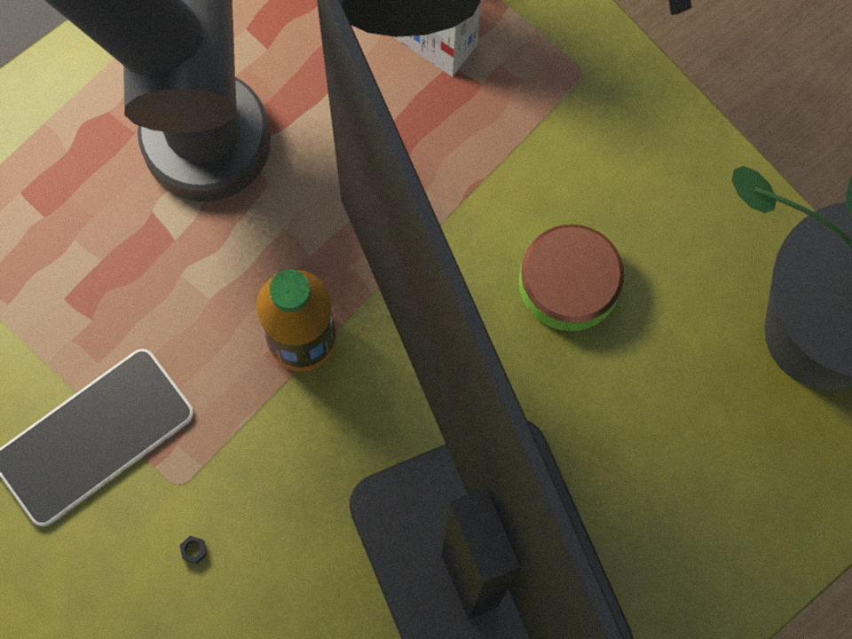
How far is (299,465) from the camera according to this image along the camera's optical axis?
131.0 cm

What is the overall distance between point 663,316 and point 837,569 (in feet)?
0.816

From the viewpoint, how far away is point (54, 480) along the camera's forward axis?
129.6cm

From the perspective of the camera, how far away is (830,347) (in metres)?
1.209

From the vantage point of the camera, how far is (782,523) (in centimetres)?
130.1

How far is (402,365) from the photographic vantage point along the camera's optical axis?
4.375 ft

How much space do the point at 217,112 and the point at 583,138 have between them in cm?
34.4

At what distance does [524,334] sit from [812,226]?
9.99 inches

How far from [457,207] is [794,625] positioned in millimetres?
1021

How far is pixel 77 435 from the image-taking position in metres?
1.306

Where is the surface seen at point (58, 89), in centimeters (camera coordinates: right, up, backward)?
(-32.0, 20.0, -139.7)

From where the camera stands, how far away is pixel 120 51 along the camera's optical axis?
1130 mm

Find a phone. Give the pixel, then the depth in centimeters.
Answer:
[93,437], 130.5 centimeters

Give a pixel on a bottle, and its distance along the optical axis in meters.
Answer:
(296, 319), 1.218 meters

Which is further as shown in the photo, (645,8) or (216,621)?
(645,8)

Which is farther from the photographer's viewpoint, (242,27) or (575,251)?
(242,27)

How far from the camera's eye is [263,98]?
139.5cm

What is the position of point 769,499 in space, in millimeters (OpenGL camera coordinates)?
(279, -146, -1306)

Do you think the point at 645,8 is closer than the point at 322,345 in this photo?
No
